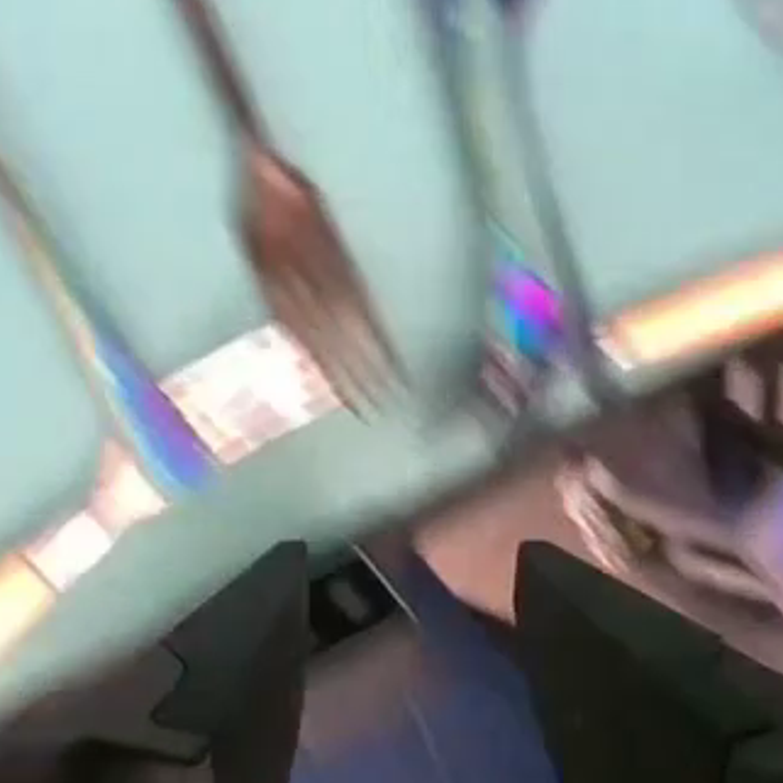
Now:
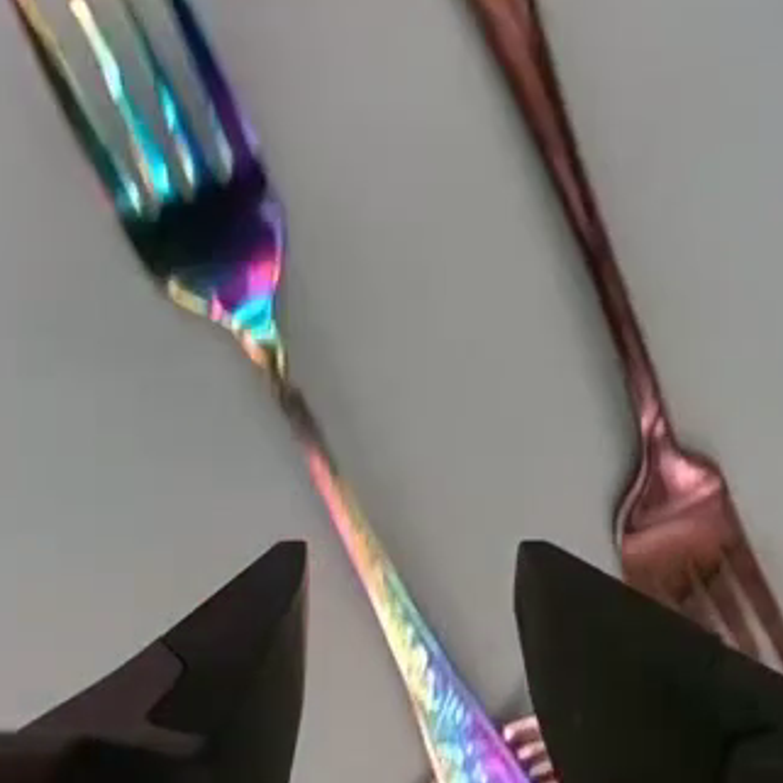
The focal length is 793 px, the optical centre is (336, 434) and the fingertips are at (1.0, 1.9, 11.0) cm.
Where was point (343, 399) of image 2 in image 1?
[25, 131]
